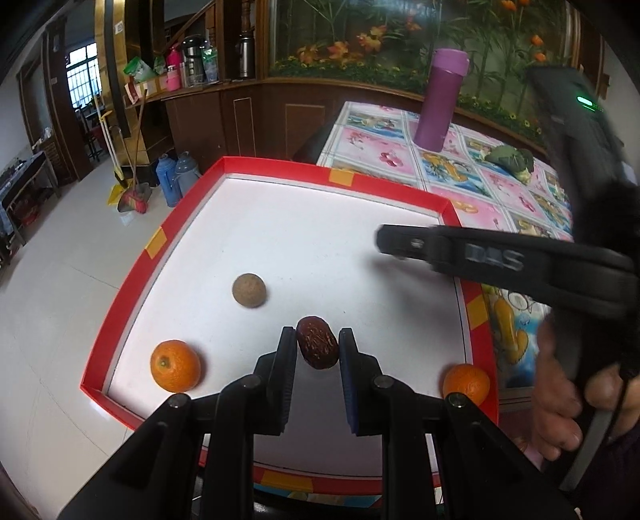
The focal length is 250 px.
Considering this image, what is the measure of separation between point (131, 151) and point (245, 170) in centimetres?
197.8

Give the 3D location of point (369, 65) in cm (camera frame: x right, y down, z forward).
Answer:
(27.6, -109.6, 95.6)

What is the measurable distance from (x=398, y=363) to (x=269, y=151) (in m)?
1.567

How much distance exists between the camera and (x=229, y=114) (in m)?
1.127

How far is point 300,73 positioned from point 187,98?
662mm

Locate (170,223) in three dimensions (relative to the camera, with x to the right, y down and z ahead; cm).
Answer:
(-12.6, -4.1, 18.1)

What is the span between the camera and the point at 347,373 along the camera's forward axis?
9.1cm

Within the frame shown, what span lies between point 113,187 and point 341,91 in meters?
2.081

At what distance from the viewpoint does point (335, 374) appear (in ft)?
0.475

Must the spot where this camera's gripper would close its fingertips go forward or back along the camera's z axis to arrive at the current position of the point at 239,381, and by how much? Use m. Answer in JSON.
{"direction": "back", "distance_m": 0.052}

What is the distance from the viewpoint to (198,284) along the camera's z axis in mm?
173

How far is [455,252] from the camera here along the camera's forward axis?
7.5 cm

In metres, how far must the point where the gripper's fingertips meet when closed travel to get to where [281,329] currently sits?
0.038

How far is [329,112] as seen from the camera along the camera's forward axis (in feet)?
3.780

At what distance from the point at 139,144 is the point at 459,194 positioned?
2083 millimetres

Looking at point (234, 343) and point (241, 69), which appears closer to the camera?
point (234, 343)

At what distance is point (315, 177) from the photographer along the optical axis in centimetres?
25.3

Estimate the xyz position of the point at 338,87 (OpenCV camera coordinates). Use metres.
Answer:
(0.109, -0.957, 1.026)

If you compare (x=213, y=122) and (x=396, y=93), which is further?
(x=213, y=122)

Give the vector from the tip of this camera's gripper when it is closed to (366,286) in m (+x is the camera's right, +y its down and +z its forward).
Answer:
(0.039, -0.022, 0.059)

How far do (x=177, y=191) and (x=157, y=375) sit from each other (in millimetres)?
1618

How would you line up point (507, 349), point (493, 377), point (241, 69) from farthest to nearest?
point (241, 69) → point (507, 349) → point (493, 377)

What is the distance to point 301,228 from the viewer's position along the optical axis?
0.221 meters

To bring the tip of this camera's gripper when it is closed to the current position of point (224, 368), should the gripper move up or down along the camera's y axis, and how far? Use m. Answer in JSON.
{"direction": "down", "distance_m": 0.027}

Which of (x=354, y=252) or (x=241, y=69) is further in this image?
(x=241, y=69)

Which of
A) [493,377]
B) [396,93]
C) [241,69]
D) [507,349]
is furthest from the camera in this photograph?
[241,69]

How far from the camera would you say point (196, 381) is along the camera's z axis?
121 millimetres
